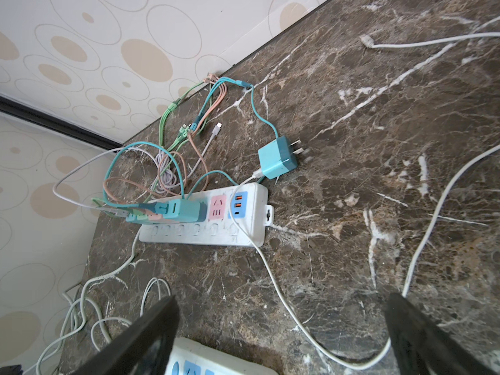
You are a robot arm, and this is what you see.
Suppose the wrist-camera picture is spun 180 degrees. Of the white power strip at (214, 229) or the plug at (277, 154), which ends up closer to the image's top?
The white power strip.
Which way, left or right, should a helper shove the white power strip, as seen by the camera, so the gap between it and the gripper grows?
Left.
